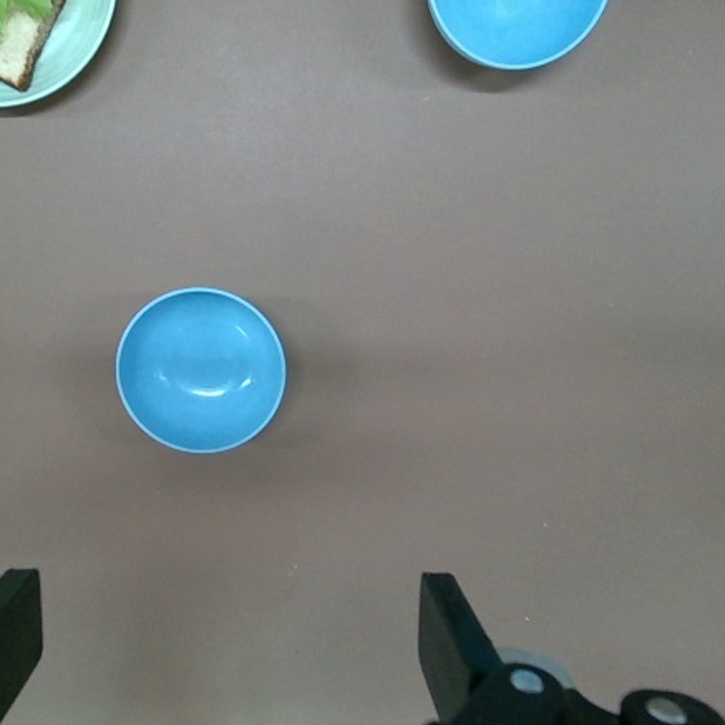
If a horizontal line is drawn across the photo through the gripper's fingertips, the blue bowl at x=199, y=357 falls above it.
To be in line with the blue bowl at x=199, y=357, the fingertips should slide 5.3 centimetres to the left.
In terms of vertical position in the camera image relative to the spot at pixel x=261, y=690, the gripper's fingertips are further up.
